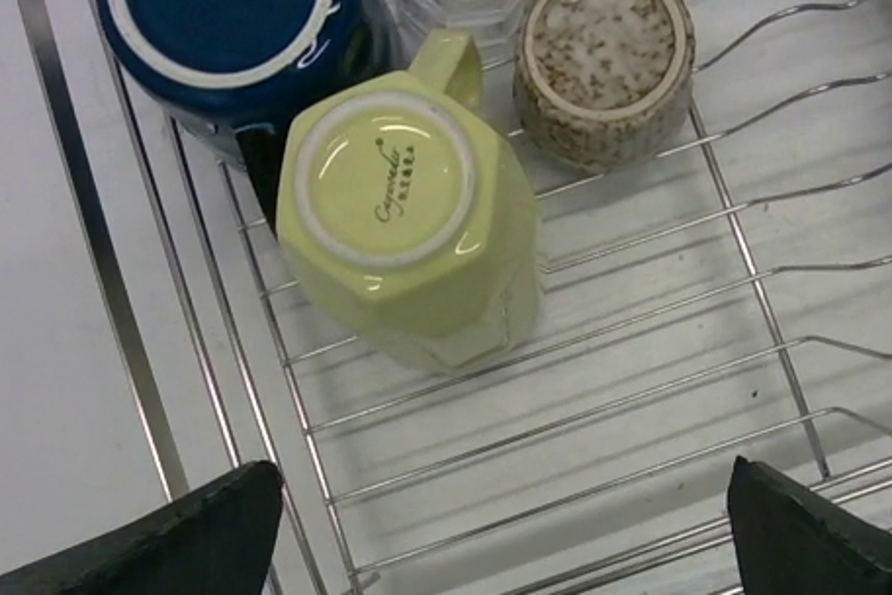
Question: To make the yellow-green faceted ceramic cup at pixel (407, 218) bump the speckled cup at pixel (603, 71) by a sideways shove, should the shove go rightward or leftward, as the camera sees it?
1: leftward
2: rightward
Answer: 2

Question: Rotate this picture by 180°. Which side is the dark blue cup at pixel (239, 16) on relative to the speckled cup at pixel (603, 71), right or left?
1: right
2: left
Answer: 1

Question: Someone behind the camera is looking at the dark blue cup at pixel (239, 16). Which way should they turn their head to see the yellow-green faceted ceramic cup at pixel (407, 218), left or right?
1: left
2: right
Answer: 2

